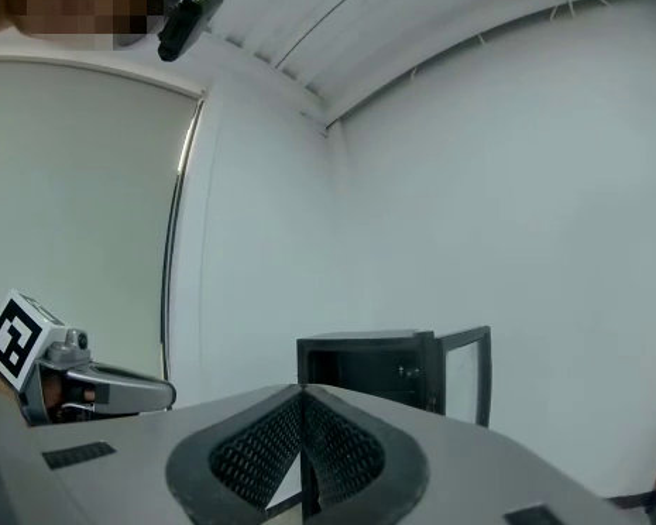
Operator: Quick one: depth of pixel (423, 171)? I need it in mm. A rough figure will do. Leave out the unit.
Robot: 1219
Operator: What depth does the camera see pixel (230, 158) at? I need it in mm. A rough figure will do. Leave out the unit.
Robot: 1043
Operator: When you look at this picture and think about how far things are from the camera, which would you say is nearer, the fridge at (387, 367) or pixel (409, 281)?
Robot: fridge at (387, 367)
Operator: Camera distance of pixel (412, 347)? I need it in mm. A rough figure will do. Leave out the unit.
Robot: 507
